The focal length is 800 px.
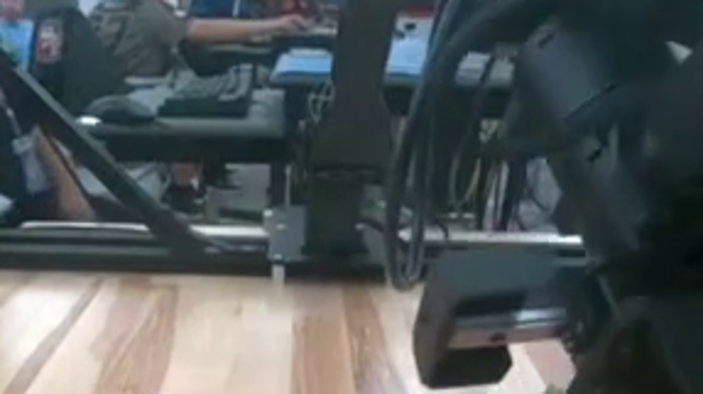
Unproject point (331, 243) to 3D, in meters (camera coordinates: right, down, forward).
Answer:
(-0.021, 0.046, 0.782)

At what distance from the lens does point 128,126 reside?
1.30 m

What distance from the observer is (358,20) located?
25.49 inches

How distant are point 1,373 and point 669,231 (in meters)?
0.45

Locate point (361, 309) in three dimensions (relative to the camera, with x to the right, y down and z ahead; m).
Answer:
(0.007, 0.098, 0.697)

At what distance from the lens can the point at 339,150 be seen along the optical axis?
0.73m

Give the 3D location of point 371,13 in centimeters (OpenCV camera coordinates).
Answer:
(1.2, -13.9, 64.3)

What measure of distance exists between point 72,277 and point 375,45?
0.36 meters

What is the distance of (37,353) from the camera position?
0.57m

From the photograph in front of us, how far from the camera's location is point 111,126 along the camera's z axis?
1299 millimetres

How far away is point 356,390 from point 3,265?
41.7cm

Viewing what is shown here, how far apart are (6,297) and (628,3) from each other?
0.58m

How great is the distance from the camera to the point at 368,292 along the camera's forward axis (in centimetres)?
74.0

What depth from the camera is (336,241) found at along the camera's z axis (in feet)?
2.56

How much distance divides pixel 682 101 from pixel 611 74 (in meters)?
0.04

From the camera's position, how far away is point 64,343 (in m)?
0.59

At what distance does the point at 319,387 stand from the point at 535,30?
1.003 feet

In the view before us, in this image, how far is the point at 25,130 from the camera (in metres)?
0.76
